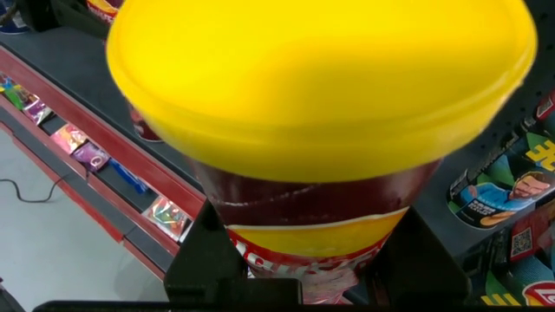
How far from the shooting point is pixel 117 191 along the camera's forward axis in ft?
2.58

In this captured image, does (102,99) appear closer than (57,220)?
Yes

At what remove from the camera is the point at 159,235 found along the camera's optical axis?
2.400ft

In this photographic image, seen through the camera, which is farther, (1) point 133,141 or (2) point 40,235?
(2) point 40,235

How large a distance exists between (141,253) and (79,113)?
2.604ft

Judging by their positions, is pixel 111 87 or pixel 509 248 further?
pixel 111 87

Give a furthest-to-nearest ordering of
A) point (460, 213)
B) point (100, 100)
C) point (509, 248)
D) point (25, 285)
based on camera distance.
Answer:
point (25, 285) > point (100, 100) > point (460, 213) > point (509, 248)

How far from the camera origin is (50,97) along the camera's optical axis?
452 millimetres

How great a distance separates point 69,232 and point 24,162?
0.46 meters

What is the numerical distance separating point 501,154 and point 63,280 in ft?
4.34

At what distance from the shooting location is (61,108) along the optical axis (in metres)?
0.44

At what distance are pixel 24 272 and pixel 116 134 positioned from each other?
1.06m

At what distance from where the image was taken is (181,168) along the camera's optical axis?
35.9cm

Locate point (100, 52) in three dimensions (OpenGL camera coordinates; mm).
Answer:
(-308, 184, -506)

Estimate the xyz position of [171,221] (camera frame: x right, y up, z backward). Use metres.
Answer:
(-0.264, -0.163, -0.729)

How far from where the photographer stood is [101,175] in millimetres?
815

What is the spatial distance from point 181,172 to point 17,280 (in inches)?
44.93

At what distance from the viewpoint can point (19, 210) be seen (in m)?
1.19

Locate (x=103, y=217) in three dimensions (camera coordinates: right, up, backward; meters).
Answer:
(-0.674, -0.239, -1.130)

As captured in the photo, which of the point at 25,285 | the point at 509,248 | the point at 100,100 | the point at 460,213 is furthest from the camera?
the point at 25,285

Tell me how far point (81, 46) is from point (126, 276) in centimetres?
85.7

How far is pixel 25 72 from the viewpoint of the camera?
47.3 centimetres

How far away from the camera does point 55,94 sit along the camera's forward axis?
17.49 inches
